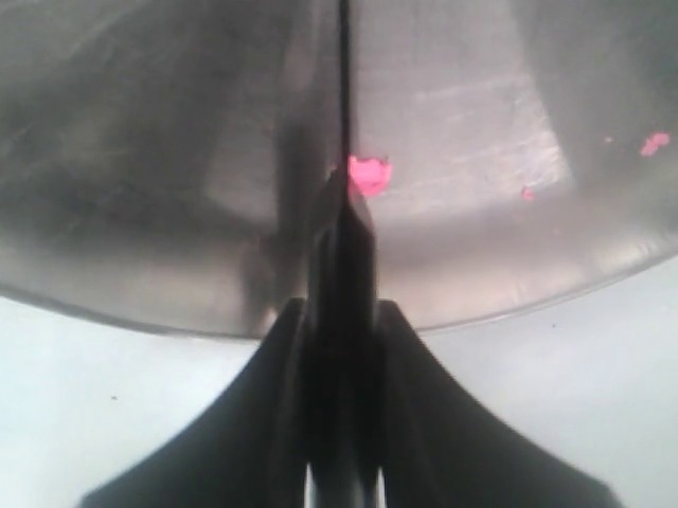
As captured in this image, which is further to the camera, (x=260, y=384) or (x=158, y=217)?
(x=158, y=217)

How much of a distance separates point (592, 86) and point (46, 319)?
0.136 m

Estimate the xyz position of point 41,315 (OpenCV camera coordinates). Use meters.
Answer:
(-0.071, 0.020, 0.127)

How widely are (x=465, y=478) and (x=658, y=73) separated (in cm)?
9.8

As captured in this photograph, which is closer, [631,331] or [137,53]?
[137,53]

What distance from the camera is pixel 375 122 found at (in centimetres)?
11.1

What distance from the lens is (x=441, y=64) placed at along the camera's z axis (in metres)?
0.105

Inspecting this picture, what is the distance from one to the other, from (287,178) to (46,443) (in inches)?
4.46

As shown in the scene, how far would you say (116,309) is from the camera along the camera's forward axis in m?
0.122

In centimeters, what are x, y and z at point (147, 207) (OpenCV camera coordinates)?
(-4.1, -0.5, 11.4)

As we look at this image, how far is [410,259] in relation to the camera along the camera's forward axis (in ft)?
0.443

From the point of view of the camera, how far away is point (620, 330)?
0.562 ft

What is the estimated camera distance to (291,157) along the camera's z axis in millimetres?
114

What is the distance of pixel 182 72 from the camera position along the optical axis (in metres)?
0.098

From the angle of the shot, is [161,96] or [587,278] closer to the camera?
[161,96]

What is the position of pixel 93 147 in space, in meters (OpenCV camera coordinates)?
(-0.048, -0.017, 0.104)

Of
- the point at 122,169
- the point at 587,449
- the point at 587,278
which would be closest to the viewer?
the point at 122,169

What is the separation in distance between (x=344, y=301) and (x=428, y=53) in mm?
52

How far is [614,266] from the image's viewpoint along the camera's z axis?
143mm

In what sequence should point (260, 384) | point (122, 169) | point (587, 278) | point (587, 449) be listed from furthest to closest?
1. point (587, 449)
2. point (587, 278)
3. point (122, 169)
4. point (260, 384)

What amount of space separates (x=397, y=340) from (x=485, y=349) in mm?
79

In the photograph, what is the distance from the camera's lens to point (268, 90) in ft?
0.340

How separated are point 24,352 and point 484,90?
0.127 metres
